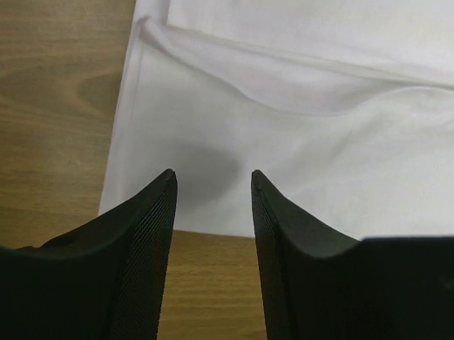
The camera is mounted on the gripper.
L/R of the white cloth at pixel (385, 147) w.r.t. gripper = right
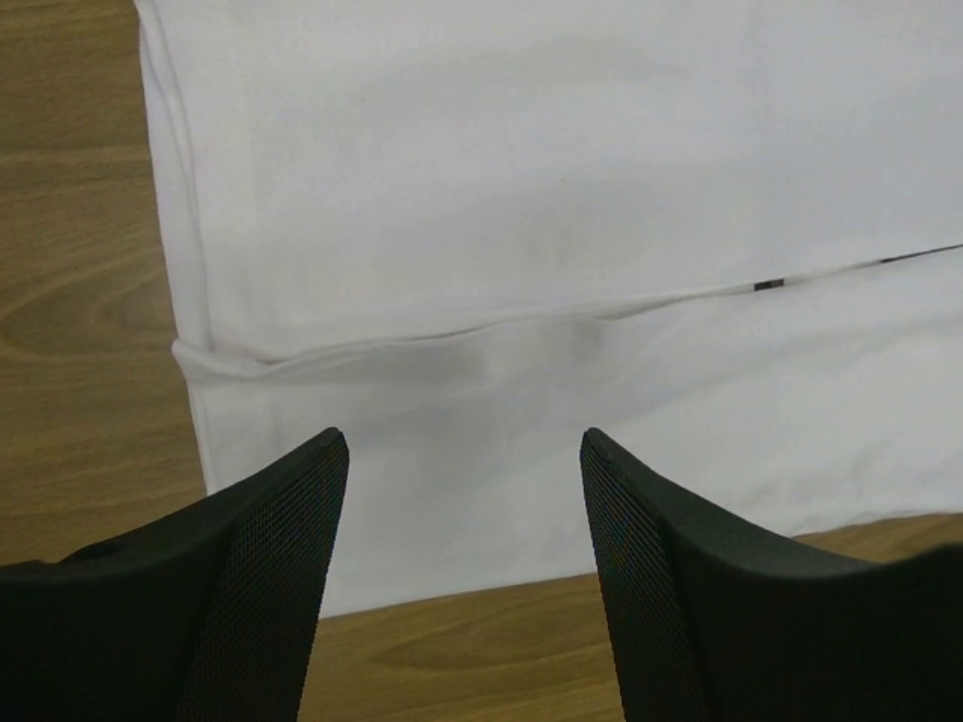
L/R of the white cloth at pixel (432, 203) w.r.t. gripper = left
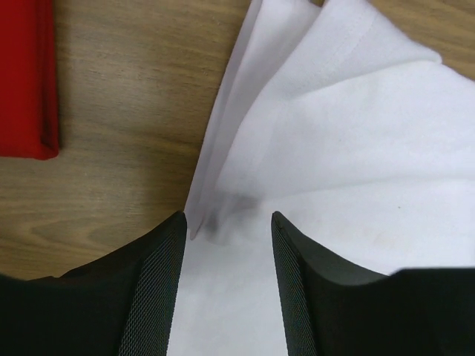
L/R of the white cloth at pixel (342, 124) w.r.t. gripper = right
